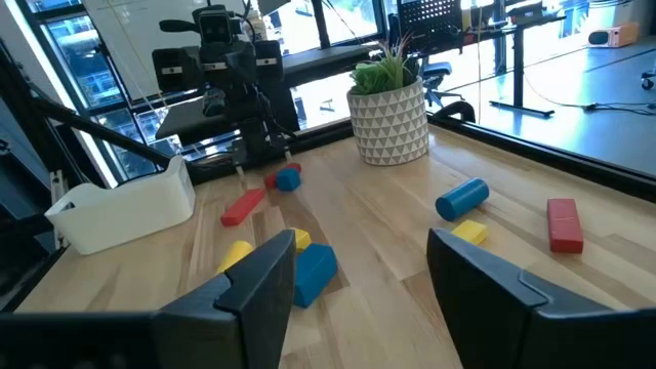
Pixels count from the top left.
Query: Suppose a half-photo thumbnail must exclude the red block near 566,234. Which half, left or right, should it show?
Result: Left.
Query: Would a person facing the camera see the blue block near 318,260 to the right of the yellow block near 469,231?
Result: Yes.
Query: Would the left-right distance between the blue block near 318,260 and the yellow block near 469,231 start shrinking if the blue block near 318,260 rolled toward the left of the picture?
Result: No.
